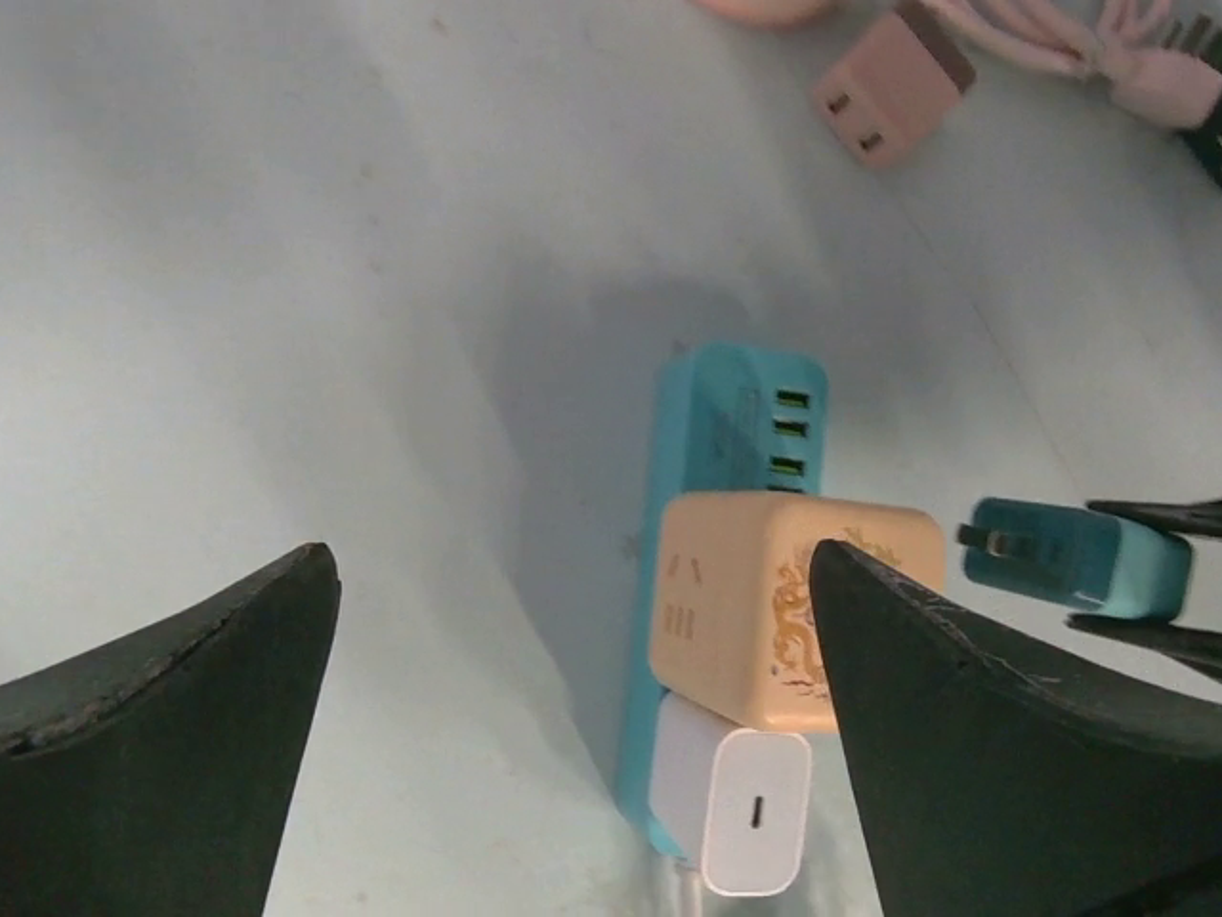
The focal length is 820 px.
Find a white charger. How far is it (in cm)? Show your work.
Location: (730, 791)
Endpoints: (649, 790), (807, 807)
Apparent size = √((807 − 649)² + (807 − 790)²) = 159 px
Real size ≈ 4.3 cm
Depth = focal length × real size ÷ apparent size = 820 × 4.3 ÷ 159 = 22.2 cm
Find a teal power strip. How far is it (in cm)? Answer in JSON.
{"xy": [739, 405], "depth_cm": 25.8}
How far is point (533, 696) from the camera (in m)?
0.266
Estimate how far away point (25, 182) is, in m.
0.238
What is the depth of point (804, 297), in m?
0.301
